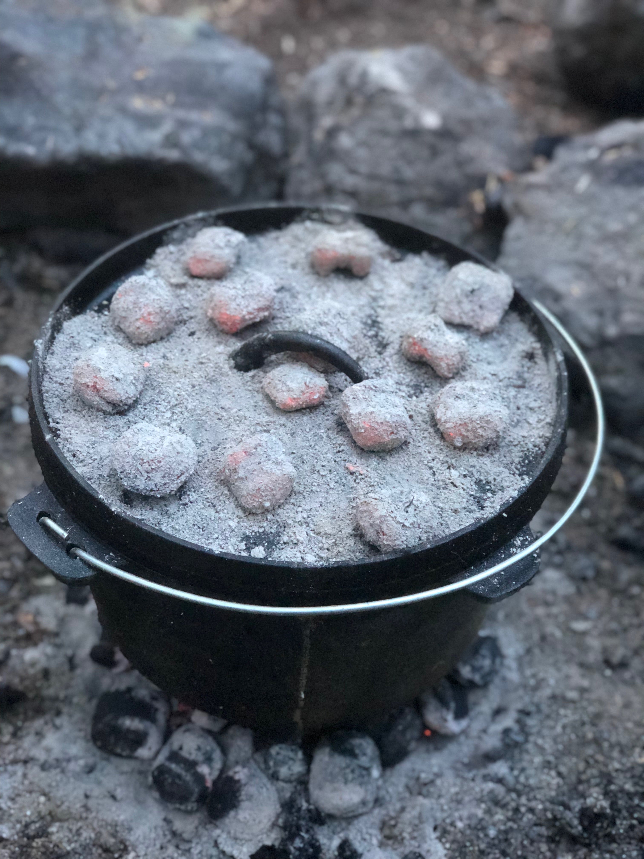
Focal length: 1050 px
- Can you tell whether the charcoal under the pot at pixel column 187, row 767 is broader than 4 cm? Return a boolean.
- True
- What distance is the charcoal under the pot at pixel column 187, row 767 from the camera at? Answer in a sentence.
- The distance from the camera to the charcoal under the pot at pixel column 187, row 767 comes out to 66.9 cm.
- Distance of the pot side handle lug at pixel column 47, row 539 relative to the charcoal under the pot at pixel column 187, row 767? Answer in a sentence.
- The direct distance between the charcoal under the pot at pixel column 187, row 767 and the pot side handle lug at pixel column 47, row 539 works out to 20.1 cm.
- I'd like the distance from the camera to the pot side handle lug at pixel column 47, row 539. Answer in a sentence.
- The distance between the lens and the pot side handle lug at pixel column 47, row 539 is 55.8 cm.
